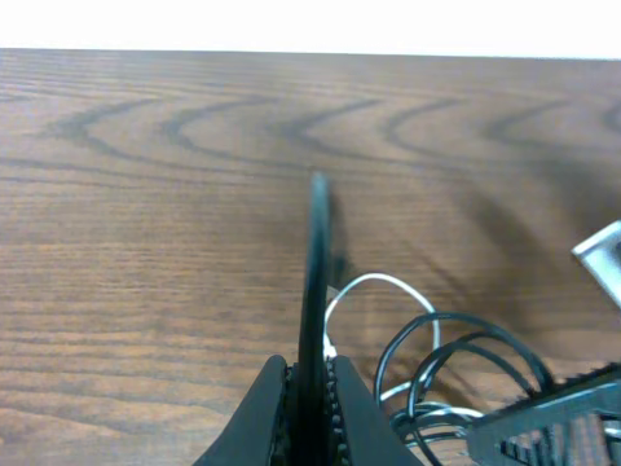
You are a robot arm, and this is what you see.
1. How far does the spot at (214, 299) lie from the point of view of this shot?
~32.1 centimeters
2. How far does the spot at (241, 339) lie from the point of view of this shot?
~31.1 centimeters
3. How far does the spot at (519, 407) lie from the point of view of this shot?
~19.6 centimeters
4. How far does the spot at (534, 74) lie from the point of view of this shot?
~45.0 centimeters
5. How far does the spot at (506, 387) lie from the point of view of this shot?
~31.2 centimeters
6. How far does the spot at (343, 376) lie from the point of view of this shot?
~8.1 centimeters
